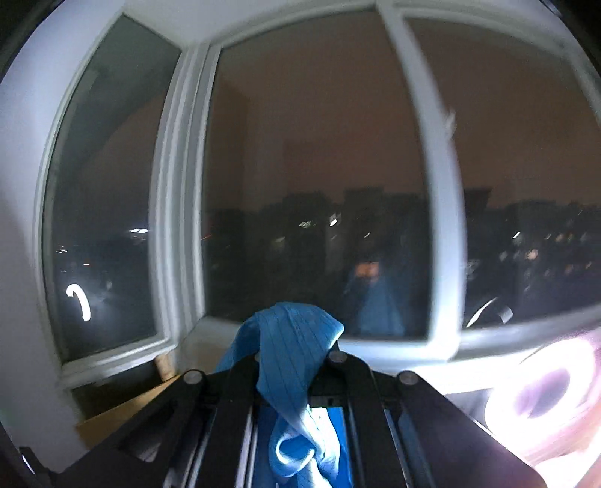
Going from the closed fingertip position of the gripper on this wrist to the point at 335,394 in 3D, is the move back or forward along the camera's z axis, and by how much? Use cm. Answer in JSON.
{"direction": "back", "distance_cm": 5.3}

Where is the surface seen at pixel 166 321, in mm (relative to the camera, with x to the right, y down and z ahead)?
(-432, 227, 630)

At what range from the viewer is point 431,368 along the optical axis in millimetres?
430

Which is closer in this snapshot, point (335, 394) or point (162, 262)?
point (335, 394)

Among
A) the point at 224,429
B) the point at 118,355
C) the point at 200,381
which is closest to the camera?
the point at 224,429

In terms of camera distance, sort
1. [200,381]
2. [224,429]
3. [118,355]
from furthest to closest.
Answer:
[118,355]
[200,381]
[224,429]

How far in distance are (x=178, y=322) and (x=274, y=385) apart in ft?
2.293

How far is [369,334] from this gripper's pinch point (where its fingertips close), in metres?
0.443

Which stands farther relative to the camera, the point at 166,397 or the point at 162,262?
the point at 162,262

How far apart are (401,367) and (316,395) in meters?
0.496

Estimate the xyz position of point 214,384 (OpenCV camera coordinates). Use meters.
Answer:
(-0.034, 0.054, 0.077)

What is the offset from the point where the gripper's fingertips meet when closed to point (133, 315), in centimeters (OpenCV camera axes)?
(-51.4, 16.3, 42.2)

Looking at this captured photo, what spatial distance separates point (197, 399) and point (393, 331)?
0.509 m

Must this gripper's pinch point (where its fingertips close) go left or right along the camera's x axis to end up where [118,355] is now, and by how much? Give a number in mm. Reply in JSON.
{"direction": "left", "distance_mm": 526}

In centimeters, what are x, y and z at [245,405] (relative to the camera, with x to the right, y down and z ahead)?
(-1.8, 5.0, 6.1)

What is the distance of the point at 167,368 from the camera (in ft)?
1.969

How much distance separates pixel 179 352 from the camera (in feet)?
2.025

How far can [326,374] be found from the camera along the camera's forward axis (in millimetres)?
87

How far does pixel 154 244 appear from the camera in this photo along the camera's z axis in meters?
0.613

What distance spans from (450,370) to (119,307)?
0.898 metres

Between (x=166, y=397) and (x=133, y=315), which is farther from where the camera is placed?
(x=133, y=315)

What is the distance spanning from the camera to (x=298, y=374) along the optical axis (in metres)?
0.084

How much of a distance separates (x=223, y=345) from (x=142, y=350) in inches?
11.24

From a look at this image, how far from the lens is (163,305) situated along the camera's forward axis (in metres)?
0.627

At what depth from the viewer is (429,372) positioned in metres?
0.429

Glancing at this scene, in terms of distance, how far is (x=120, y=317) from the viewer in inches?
20.11

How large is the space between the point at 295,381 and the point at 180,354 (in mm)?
717
